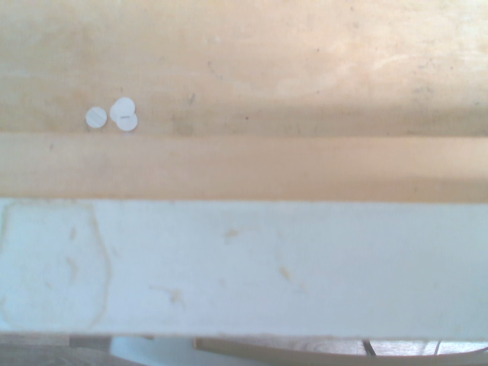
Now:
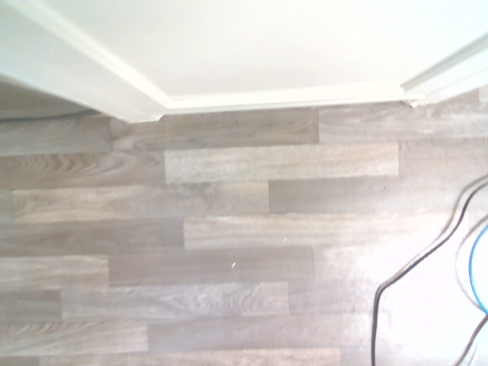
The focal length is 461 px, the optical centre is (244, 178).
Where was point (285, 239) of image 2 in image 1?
out of view
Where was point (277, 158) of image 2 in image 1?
out of view
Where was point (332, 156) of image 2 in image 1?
out of view
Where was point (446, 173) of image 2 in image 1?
out of view
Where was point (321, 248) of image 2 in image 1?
out of view
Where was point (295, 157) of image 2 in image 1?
out of view
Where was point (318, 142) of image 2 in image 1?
out of view
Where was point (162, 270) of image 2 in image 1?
out of view
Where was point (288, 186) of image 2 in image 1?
out of view
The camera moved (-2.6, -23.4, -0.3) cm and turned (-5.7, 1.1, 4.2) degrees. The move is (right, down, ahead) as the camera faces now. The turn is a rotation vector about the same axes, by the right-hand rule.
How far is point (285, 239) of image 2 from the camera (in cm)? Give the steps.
Match in image 1: out of view, so can't triangulate
Depth by eye ≈ 31.8 cm
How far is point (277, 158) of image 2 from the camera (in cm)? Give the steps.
Match in image 1: out of view, so can't triangulate
Depth by eye ≈ 31.7 cm
